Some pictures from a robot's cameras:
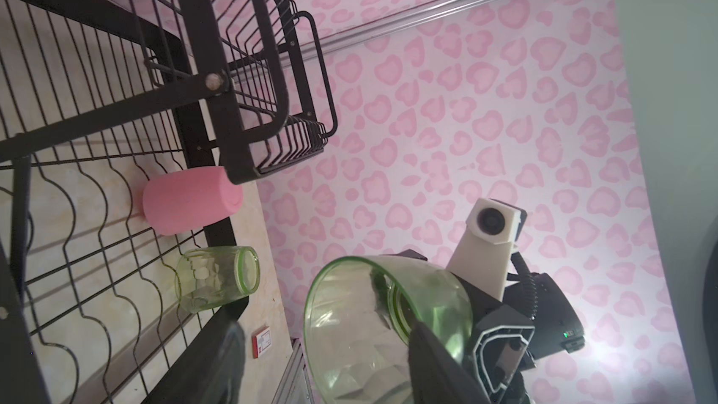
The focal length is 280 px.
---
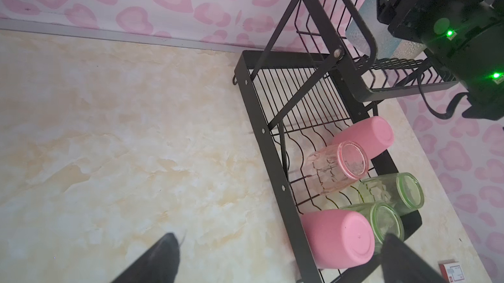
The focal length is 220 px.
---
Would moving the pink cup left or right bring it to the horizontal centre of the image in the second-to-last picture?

Right

